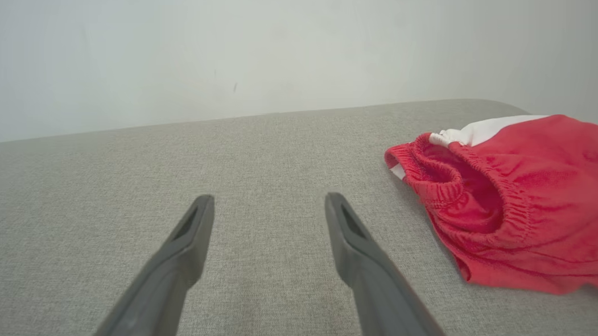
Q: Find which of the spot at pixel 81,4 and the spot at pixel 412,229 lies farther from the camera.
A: The spot at pixel 81,4.
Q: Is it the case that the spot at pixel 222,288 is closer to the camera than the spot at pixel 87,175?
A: Yep.
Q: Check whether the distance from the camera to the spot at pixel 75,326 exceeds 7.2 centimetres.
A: Yep.
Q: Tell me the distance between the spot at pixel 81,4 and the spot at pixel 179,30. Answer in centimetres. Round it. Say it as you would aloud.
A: Seventeen centimetres.
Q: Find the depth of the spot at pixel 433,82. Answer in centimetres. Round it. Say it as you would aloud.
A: Fifty-three centimetres.
